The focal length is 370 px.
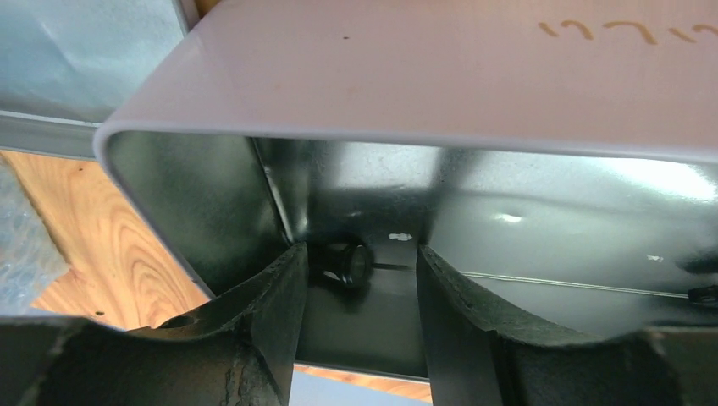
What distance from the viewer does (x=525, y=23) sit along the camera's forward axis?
0.205 ft

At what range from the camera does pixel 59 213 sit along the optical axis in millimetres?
177

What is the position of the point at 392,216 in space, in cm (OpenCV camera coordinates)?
(1.0, 0.3, 13.4)

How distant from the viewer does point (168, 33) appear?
3.66 inches

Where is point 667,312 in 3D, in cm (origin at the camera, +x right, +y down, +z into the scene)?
(12.0, 4.2, 14.3)

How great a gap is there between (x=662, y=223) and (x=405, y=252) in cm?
8.7

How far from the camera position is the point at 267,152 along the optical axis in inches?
4.54

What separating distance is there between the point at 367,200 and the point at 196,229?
2.34 inches

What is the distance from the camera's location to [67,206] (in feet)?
0.558

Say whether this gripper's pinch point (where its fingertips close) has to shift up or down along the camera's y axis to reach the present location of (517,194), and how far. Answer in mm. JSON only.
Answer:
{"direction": "up", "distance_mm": 21}

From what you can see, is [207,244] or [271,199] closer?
[207,244]

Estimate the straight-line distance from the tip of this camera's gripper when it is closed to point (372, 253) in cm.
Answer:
0.7

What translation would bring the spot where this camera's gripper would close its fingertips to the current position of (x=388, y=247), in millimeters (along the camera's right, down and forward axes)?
(11, -1, 0)

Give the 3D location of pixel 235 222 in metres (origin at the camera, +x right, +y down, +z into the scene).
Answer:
(-0.037, 0.005, 0.105)

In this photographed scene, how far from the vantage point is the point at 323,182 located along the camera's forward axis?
12.4 centimetres

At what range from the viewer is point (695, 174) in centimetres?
10.1

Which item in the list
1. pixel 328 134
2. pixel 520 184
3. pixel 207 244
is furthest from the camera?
pixel 520 184

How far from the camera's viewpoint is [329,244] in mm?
151

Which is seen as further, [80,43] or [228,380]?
[80,43]

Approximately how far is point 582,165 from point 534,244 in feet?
0.133

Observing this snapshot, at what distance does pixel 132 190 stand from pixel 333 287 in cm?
9.7

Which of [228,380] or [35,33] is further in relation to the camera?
[35,33]

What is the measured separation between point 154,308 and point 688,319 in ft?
1.012

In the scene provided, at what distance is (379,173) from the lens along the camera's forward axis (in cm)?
11.8

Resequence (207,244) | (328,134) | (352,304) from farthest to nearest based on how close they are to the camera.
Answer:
(352,304), (207,244), (328,134)

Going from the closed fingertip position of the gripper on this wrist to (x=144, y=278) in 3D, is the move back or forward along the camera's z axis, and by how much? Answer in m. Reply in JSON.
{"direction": "forward", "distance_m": 0.075}

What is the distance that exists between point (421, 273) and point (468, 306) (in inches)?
1.82
